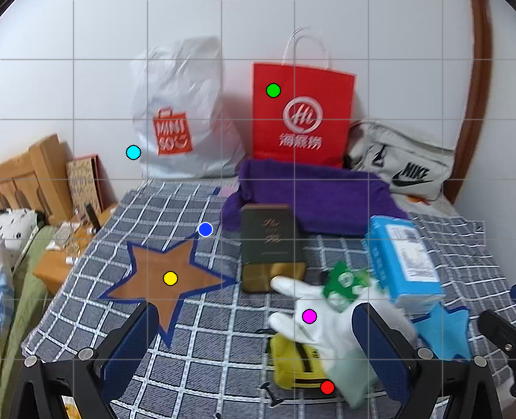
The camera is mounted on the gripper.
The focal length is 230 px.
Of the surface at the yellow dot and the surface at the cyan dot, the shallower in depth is the surface at the yellow dot.
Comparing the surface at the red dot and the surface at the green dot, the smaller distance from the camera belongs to the surface at the red dot.
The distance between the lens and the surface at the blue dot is 386 millimetres.
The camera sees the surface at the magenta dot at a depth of 205 millimetres.
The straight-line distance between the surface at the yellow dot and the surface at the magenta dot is 199 millimetres.
